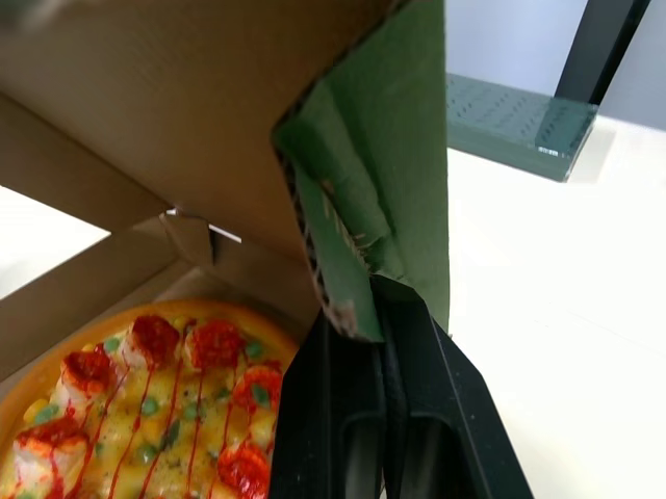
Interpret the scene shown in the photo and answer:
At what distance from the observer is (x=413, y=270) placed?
10.0 centimetres

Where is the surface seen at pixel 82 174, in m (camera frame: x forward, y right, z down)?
(0.213, -0.132, -0.040)

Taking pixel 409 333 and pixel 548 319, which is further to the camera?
pixel 548 319

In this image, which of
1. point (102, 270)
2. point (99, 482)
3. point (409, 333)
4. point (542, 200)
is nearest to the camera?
point (409, 333)

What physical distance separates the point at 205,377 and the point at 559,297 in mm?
251

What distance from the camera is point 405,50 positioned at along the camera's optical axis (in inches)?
2.56

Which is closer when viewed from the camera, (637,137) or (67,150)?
(67,150)

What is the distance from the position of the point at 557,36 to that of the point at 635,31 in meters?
0.102

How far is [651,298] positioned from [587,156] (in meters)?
0.215

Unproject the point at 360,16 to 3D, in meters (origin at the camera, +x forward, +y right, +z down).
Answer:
(0.061, 0.004, -0.035)

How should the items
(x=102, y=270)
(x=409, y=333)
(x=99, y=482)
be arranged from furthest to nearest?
1. (x=102, y=270)
2. (x=99, y=482)
3. (x=409, y=333)

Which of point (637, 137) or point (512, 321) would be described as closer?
point (512, 321)

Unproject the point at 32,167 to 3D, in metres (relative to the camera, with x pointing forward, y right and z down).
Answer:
(0.204, -0.152, -0.042)

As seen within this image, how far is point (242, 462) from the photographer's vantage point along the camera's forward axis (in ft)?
0.633

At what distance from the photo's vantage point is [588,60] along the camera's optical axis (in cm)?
62.8

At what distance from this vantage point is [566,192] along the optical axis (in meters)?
0.404

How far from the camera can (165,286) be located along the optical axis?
0.288 metres

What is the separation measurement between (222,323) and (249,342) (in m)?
0.022

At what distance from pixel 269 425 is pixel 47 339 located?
0.560 ft

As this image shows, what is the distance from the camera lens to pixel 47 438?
7.64 inches

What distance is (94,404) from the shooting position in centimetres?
21.0

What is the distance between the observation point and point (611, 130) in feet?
1.668

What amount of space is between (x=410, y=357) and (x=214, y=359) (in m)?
0.191
